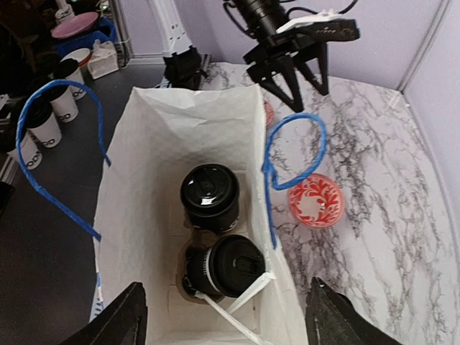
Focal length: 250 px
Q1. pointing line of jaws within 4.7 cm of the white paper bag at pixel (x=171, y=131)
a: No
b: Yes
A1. a

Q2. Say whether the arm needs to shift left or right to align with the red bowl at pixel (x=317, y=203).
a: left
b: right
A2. b

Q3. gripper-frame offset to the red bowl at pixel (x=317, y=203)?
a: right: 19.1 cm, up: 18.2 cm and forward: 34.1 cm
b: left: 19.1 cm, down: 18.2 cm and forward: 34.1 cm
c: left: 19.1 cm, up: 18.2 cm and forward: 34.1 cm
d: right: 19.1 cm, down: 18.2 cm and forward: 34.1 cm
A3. d

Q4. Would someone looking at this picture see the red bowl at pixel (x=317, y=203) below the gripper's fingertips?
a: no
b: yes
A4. a

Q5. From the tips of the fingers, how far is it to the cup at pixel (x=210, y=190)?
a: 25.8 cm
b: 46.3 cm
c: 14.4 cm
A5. a

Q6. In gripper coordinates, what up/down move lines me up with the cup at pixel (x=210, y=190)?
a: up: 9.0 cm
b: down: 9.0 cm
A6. b

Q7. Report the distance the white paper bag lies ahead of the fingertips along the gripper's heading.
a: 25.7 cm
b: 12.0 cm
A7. a

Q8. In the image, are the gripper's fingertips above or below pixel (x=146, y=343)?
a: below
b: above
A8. b

